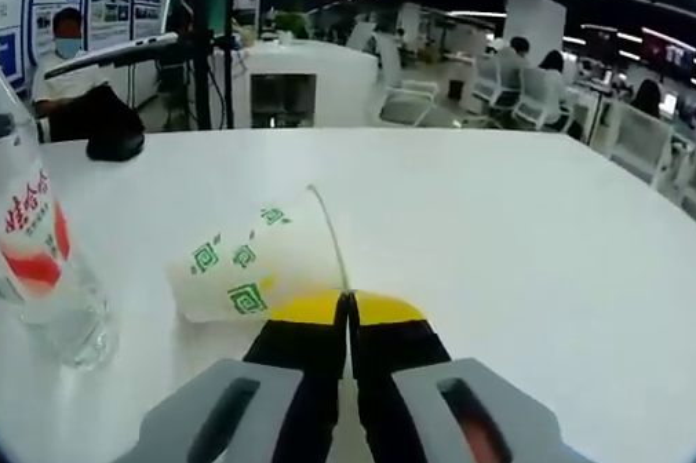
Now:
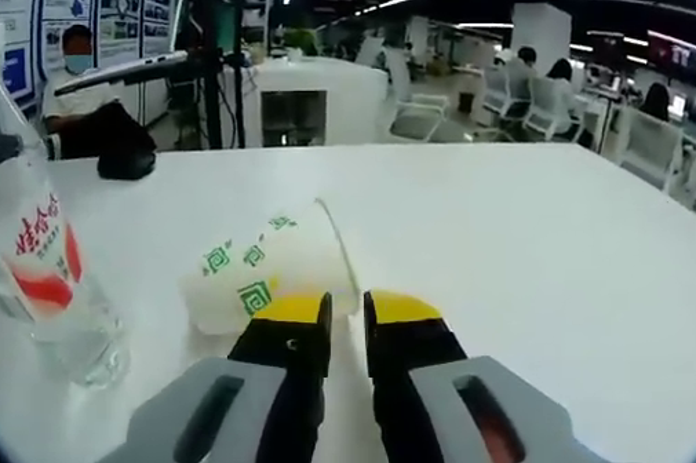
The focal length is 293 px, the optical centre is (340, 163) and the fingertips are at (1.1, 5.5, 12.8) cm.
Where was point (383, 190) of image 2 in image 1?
[374, 173]
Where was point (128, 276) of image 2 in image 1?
[117, 258]
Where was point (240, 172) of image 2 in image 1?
[229, 154]
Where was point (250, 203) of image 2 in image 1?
[239, 186]
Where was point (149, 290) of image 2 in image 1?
[138, 272]
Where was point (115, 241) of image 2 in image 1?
[103, 223]
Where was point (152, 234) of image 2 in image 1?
[141, 216]
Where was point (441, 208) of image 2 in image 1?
[433, 193]
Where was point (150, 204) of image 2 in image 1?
[140, 186]
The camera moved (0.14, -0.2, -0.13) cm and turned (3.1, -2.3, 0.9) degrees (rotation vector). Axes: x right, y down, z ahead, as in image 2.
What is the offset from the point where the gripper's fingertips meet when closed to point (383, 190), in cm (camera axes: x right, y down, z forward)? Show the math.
Match in image 1: (374, 173)
Lens distortion: small
With the camera's turn undone = (374, 173) rotated by (-3.1, 2.3, -0.9) degrees = (386, 188)
Disparity in x = 386 − 383 = 3 px, too small to triangulate
Depth by eye ≈ 32.6 cm
Right of the camera = (x − centre x) × depth ÷ focal length = (383 − 340) × 32.6 ÷ 293 = 4.8 cm
Down from the camera = (y − centre y) × depth ÷ focal length = (190 − 163) × 32.6 ÷ 293 = 3.0 cm
From the fingertips = (right, down, depth) − fingertips = (4.8, 3.0, 32.6) − (1.1, 5.5, 12.8) = (3.7, -2.5, 19.8) cm
Is that point where the fingertips would close? no
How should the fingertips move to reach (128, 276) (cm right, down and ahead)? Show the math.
Match in image 1: (117, 258)
Lens distortion: too large to triangulate
Depth by eye ≈ 16.8 cm
Right of the camera ≈ -16.2 cm
Down from the camera ≈ 8.6 cm
From the fingertips = (right, down, depth) − fingertips = (-16.2, 8.6, 16.8) − (1.1, 5.5, 12.8) = (-17.3, 3.1, 4.0) cm
Is that point where the fingertips would close? no
